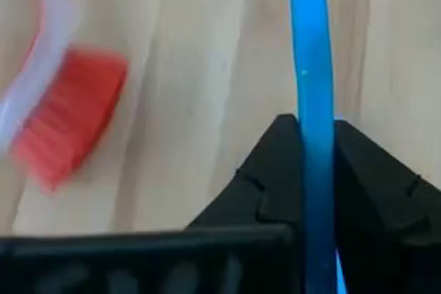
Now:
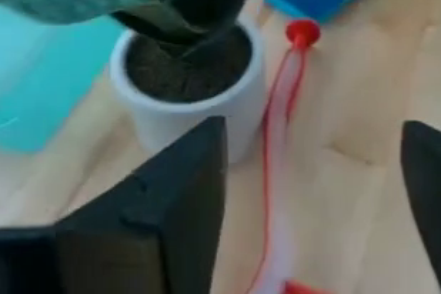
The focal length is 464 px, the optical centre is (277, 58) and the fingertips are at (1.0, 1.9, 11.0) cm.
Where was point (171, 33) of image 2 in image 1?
out of view
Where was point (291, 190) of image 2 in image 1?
out of view
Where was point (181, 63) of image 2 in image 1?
out of view
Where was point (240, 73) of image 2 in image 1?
out of view
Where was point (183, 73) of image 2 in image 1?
out of view
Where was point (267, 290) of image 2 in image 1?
[47, 57]
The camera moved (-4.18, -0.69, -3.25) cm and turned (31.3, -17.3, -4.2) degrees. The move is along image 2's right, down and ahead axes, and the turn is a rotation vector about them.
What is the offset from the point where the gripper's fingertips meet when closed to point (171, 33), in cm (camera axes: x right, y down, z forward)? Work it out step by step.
Match in image 1: out of view, so can't triangulate
Depth ≈ 23.6 cm
Right of the camera = (x − centre x) × depth ÷ focal length = (171 − 277) × 23.6 ÷ 464 = -5.4 cm
Down from the camera = (y − centre y) × depth ÷ focal length = (33 − 58) × 23.6 ÷ 464 = -1.3 cm
Offset = (right, down, depth) − fingertips = (-5.4, -1.3, 23.6) − (1.0, 1.9, 11.0) = (-6.4, -3.2, 12.6) cm
If I closed now, would that point be between the fingertips? no
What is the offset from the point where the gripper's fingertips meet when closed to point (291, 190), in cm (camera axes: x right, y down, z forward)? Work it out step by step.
Match in image 1: out of view, so can't triangulate
Depth ≈ 30.1 cm
Right of the camera = (x − centre x) × depth ÷ focal length = (291 − 277) × 30.1 ÷ 464 = 0.9 cm
Down from the camera = (y − centre y) × depth ÷ focal length = (190 − 58) × 30.1 ÷ 464 = 8.6 cm
Offset = (right, down, depth) − fingertips = (0.9, 8.6, 30.1) − (1.0, 1.9, 11.0) = (-0.1, 6.7, 19.1) cm
If I closed now, would that point be between the fingertips? no
